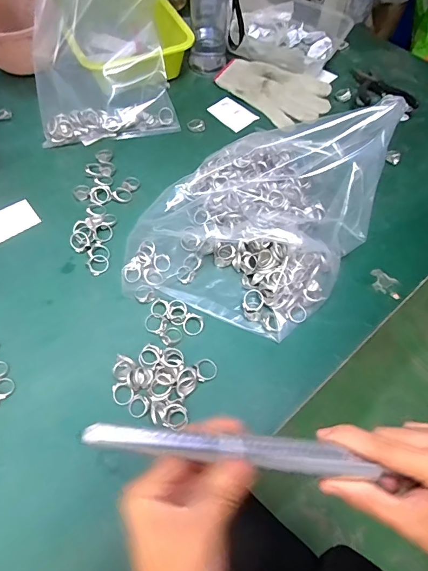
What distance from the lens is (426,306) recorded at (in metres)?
1.33

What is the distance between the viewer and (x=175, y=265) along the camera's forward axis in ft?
1.69

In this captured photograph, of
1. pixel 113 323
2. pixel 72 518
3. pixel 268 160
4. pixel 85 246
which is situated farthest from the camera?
pixel 268 160

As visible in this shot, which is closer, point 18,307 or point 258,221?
point 18,307

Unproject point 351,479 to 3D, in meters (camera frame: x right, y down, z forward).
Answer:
(0.086, 0.122, 0.252)

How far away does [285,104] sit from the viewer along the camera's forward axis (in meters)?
0.69

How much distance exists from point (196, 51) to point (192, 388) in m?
0.62

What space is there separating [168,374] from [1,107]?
0.55 m

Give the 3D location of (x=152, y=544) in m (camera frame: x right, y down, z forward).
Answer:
(-0.034, 0.145, 0.221)

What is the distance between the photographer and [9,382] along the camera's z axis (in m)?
0.43

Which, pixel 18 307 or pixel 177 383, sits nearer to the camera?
pixel 177 383

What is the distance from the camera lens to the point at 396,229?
0.57m

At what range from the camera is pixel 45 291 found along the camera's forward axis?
0.49 m

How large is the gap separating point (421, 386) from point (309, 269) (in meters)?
0.93

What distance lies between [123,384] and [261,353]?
0.527 feet

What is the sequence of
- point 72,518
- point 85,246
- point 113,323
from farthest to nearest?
point 85,246
point 113,323
point 72,518

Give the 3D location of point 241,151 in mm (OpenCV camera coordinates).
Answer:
(39, -195, 584)

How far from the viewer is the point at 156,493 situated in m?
0.24

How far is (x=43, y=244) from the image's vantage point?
533 mm

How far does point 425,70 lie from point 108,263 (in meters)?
0.71

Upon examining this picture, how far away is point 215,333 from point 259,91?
45.9 cm

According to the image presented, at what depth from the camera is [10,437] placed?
1.338ft
